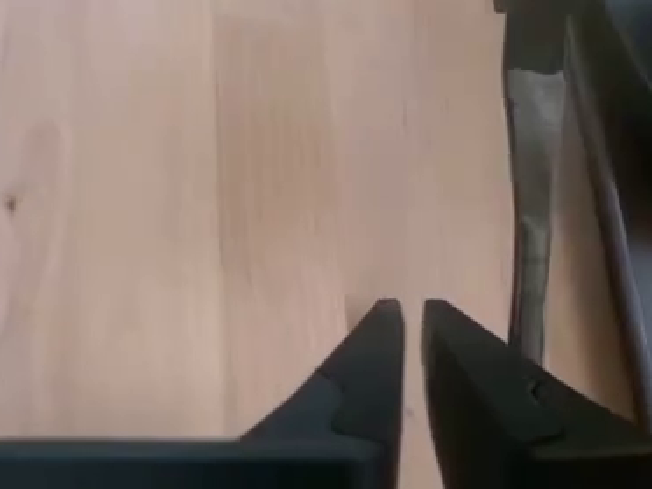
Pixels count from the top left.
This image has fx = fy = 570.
What's the range from the camera to the point at (81,65) (centimeters)? Reply in plain English.
Somewhere near 20.0 centimetres.
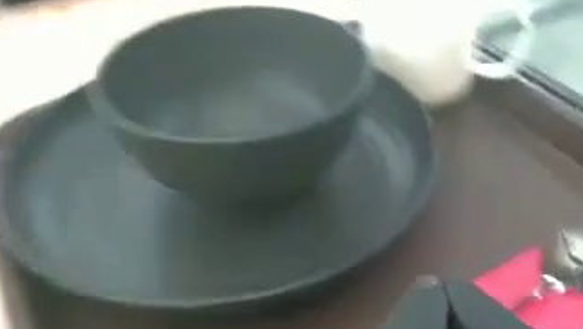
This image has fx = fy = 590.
What's the range from the camera to the point at (177,328) (centimeters)? Reply in plain English.
Somewhere near 30.0 centimetres.
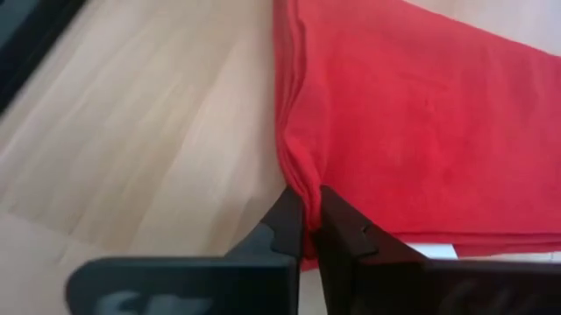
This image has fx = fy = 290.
What's the range from the camera to the point at (341,75) (centimeters)? Reply in plain English.
Somewhere near 12.4 centimetres.
